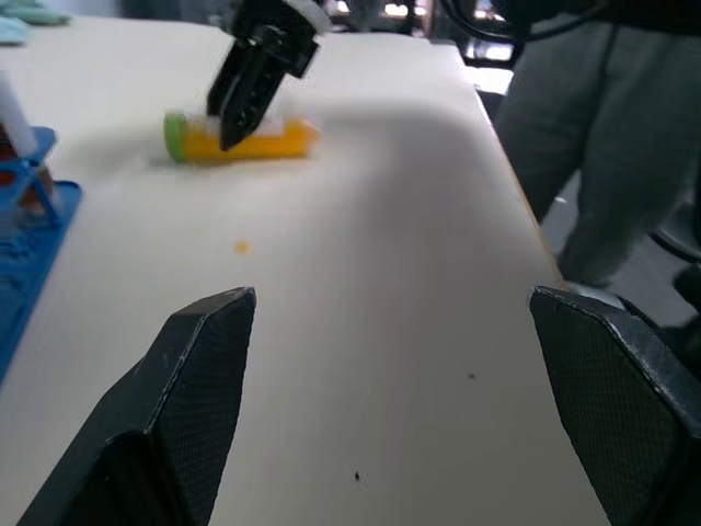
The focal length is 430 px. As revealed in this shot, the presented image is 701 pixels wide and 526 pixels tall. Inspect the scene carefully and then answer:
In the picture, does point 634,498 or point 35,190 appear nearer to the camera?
point 634,498

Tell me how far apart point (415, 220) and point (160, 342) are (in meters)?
0.220

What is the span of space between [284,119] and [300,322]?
7.21 inches

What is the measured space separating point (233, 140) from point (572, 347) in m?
0.282

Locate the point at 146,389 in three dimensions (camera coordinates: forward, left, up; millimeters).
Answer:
(61, 29, -18)

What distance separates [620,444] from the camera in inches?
2.68

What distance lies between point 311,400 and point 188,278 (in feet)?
0.327

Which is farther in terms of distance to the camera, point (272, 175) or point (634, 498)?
point (272, 175)

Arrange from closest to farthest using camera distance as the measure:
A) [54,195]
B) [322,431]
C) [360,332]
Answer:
[322,431] < [360,332] < [54,195]

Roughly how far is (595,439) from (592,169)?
2.807ft

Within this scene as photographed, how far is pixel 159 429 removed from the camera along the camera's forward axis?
58mm

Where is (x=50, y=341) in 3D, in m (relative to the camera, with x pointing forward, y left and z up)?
(0.192, 0.134, -0.034)

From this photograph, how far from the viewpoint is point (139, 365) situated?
6.5 centimetres

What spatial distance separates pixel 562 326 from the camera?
0.086 meters

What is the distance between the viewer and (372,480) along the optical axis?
0.147 m

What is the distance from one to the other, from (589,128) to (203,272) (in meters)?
0.783

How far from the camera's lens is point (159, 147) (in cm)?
33.6

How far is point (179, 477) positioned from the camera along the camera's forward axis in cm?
6.2

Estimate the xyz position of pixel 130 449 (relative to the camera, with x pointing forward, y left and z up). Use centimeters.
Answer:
(5.6, 2.9, -2.4)

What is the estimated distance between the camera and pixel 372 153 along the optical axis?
34.3cm

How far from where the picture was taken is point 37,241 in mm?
233

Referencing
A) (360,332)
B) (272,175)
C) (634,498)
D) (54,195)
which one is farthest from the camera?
(272,175)

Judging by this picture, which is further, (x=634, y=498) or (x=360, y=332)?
(x=360, y=332)
